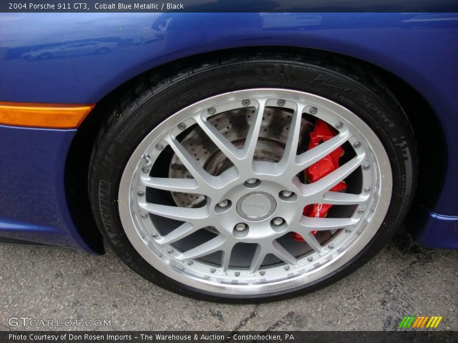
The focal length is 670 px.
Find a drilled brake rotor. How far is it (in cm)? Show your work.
Position in the image: (237, 138)
Endpoints: (169, 175), (303, 119)
Apparent size = √((303 − 169)² + (175 − 119)²) = 145 px
Real size ≈ 30.0 cm
Distance from the camera = focal length × real size ÷ apparent size = 670 × 30.0 ÷ 145 = 138.6 cm
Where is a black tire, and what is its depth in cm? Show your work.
Position in the image: (245, 76)
Endpoints: (91, 159), (407, 122)
Apparent size = √((407 − 91)² + (159 − 122)²) = 318 px
Real size ≈ 58.1 cm
Distance from the camera = focal length × real size ÷ apparent size = 670 × 58.1 ÷ 318 = 122.4 cm
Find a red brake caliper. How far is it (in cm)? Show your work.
Position in the image: (320, 170)
Endpoints: (312, 233), (326, 123)
Apparent size = √((326 − 312)² + (233 − 123)²) = 111 px
Real size ≈ 22.7 cm
Distance from the camera = focal length × real size ÷ apparent size = 670 × 22.7 ÷ 111 = 137.0 cm
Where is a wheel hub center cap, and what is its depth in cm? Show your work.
Position in the image: (256, 206)
Endpoints: (237, 208), (276, 203)
Apparent size = √((276 − 237)² + (208 − 203)²) = 39 px
Real size ≈ 8.0 cm
Distance from the camera = focal length × real size ÷ apparent size = 670 × 8.0 ÷ 39 = 137.4 cm
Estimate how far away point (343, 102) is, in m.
1.221
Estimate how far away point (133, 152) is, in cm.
124.6
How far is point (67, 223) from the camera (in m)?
1.345
